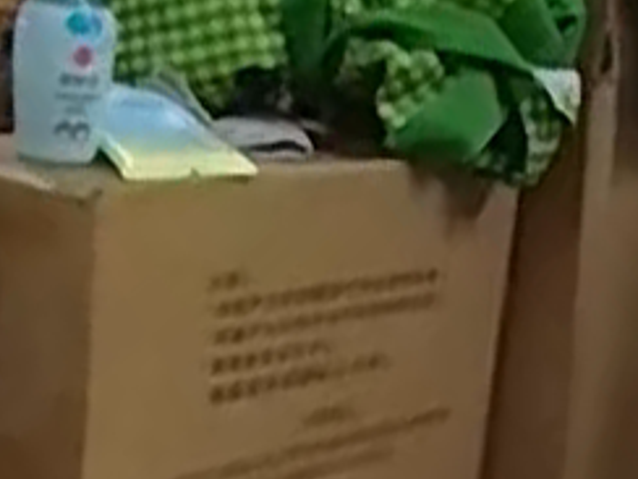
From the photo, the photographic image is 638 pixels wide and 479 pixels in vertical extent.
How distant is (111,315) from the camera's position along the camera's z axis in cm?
65.7

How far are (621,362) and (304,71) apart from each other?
0.713ft

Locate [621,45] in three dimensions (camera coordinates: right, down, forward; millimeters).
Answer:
(138, -89, 842)

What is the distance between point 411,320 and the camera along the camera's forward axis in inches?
31.98

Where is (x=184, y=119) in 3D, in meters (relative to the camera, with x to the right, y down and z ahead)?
(-0.057, -0.051, 0.750)

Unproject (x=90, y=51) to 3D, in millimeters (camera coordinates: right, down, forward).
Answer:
(-89, -74, 693)

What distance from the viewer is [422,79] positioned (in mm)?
776

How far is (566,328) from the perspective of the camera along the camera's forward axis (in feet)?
2.80

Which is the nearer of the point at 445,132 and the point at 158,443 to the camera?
the point at 158,443

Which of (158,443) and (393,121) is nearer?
(158,443)

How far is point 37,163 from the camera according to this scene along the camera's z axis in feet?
2.28

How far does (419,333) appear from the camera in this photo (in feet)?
2.68

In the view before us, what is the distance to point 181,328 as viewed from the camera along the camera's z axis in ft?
2.25

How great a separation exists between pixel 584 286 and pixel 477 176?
0.08 meters

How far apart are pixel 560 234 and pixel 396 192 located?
107 millimetres

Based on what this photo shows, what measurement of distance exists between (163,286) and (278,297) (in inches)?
2.89

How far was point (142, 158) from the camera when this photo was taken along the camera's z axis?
2.306 feet

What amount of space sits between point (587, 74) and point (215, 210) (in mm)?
216

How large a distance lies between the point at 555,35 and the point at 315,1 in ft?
0.35

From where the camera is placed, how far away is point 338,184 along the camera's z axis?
0.74 meters

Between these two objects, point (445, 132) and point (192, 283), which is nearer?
point (192, 283)
